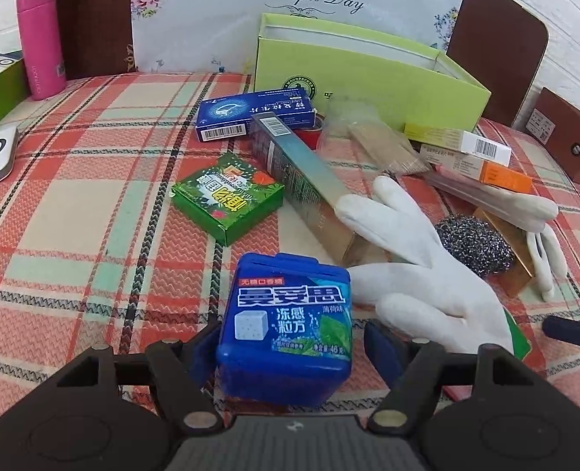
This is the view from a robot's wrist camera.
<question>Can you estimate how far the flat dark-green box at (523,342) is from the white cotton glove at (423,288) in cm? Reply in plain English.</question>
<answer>Approximately 10.3 centimeters.</answer>
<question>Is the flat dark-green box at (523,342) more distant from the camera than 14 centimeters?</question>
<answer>Yes</answer>
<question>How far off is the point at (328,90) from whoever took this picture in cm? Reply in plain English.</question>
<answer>It's 31.7 centimeters away.</answer>
